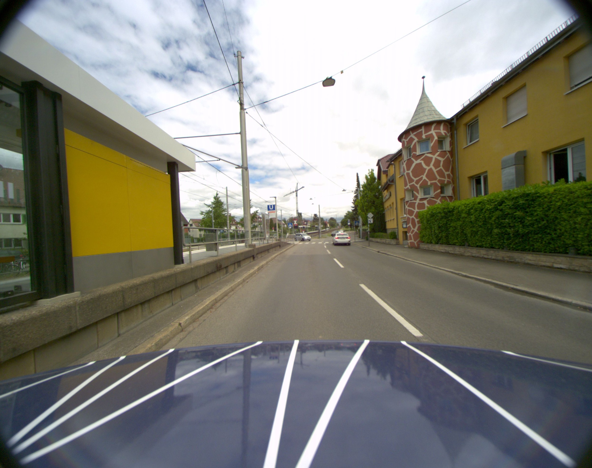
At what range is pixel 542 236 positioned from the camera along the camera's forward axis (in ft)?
21.7

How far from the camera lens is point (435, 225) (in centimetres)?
1200

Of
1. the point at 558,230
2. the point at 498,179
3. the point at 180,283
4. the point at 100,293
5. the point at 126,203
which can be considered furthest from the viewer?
the point at 498,179

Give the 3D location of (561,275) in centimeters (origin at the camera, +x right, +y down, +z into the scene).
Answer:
(780, 116, 613)

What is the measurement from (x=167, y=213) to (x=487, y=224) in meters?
11.3

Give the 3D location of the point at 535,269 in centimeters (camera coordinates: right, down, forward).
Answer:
(787, 110, 685)

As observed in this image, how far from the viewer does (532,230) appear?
6831 mm

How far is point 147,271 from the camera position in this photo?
374cm

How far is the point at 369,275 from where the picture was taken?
7.90 meters

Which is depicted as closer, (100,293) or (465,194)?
(100,293)

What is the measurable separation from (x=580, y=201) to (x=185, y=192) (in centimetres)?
1047

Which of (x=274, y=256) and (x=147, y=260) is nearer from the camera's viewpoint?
(x=147, y=260)

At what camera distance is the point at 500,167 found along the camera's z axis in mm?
10530

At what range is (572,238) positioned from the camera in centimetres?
592

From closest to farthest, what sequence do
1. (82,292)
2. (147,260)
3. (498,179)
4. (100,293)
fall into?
1. (82,292)
2. (100,293)
3. (147,260)
4. (498,179)

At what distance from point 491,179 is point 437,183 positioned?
2572 millimetres

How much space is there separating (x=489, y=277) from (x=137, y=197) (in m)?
9.64

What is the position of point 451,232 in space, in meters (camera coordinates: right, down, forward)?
(7.87, -0.22, 10.61)

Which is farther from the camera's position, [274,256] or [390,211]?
[390,211]

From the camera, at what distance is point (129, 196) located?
3.44 m

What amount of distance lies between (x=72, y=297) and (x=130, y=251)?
1.01 meters

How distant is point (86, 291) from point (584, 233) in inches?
432

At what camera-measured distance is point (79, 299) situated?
2.63 meters
